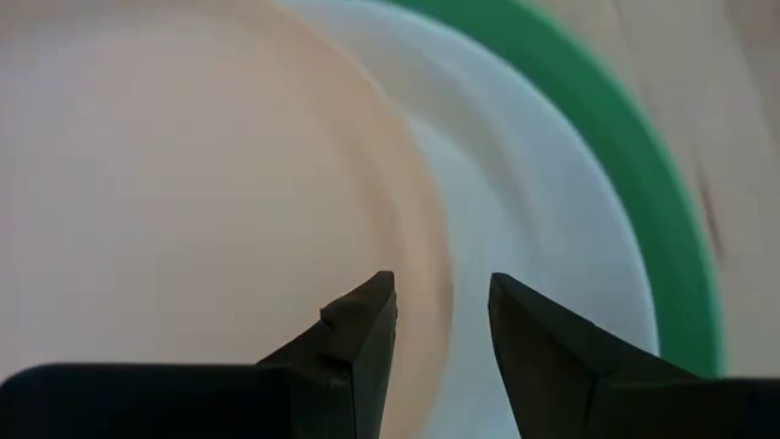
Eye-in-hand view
**From the wrist cam's point of view, where is the white plate seen at (x=524, y=244) relative to the gripper's aim, horizontally and vertically?
[1] 3.6 cm to the right and 0.1 cm up [2] 3.6 cm to the left and 0.1 cm up**
1

**remaining fingertip advance to the white plate seen at (x=524, y=244)?**
3.3 cm

